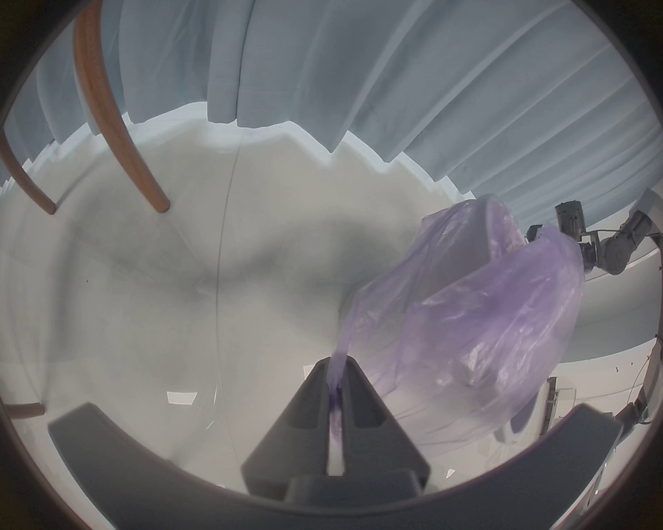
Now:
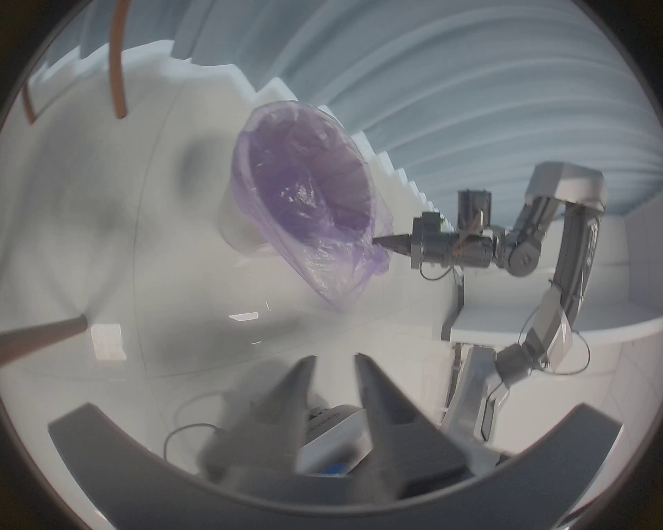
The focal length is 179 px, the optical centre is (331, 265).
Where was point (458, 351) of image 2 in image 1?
[555, 384]
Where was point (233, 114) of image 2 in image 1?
[312, 187]
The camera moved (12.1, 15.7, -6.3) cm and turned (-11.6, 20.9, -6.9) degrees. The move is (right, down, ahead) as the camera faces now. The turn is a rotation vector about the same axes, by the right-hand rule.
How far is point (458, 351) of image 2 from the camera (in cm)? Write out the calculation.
Same point in image 1: (555, 384)
Lens distortion: too large to triangulate
Estimated depth ≈ 215.8 cm
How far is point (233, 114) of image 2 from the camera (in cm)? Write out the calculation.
Same point in image 1: (312, 187)
Lens distortion: too large to triangulate
Estimated depth ≈ 33.8 cm
